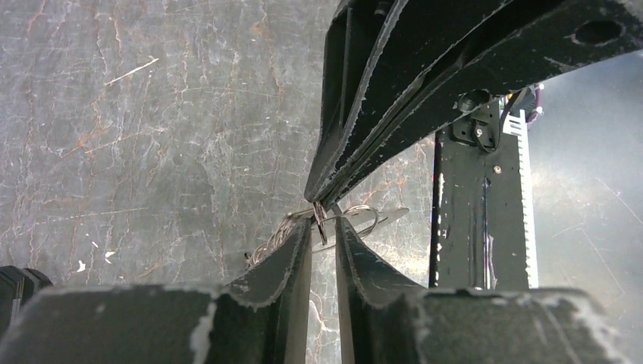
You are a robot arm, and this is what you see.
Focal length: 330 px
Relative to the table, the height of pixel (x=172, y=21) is 0.0 inches.
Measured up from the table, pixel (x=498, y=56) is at 11.6 inches.
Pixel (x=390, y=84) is 10.9 inches above the table.
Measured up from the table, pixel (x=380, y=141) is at 10.0 inches.
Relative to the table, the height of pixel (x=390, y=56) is 11.2 inches.
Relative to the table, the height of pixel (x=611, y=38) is 12.2 inches.
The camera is 13.8 inches above the table.
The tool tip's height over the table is 8.2 inches.
